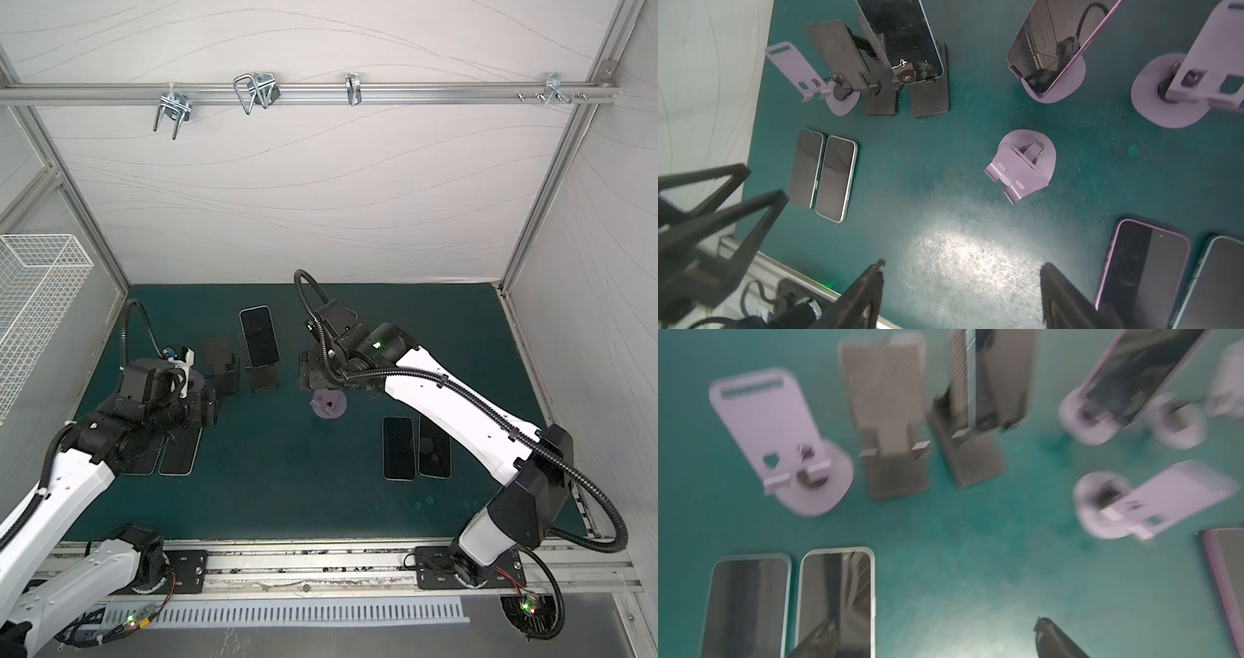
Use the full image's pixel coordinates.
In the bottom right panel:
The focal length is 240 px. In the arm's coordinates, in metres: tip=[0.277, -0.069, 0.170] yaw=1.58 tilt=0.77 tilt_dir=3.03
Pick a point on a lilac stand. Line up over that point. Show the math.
Lilac stand: pixel (776, 443)
Spot straight below the gripper: (914, 599)
Error right in the picture ≈ -0.122 m
Error up in the picture ≈ 0.123 m
Picture right, in the arm's axes = (cos(yaw), sin(yaw)) = (cos(1.58), sin(1.58)) = (-0.009, 1.000)
Picture up, in the arm's axes = (-sin(yaw), cos(yaw)) = (-1.000, -0.009)
Move = error right · picture right + error up · picture up = -0.122 · (-0.009, 1.000) + 0.123 · (-1.000, -0.009) = (-0.122, -0.123) m
Target = tip + move = (0.277, -0.069) + (-0.122, -0.123) = (0.155, -0.192) m
Length of the move = √((-0.122)² + (-0.123)²) = 0.173 m
Lined up before the move (within 0.02 m)? 0.173 ≥ 0.02, so no
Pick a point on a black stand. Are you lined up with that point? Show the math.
Black stand: pixel (889, 416)
Spot straight below the gripper: (914, 599)
Error right in the picture ≈ -0.029 m
Error up in the picture ≈ 0.152 m
Picture right, in the arm's axes = (cos(yaw), sin(yaw)) = (cos(1.58), sin(1.58)) = (-0.009, 1.000)
Picture up, in the arm's axes = (-sin(yaw), cos(yaw)) = (-1.000, -0.009)
Move = error right · picture right + error up · picture up = -0.029 · (-0.009, 1.000) + 0.152 · (-1.000, -0.009) = (-0.152, -0.030) m
Target = tip + move = (0.277, -0.069) + (-0.152, -0.030) = (0.125, -0.099) m
Length of the move = √((-0.152)² + (-0.030)²) = 0.155 m
Lined up (within 0.02 m)? 0.155 ≥ 0.02, so no
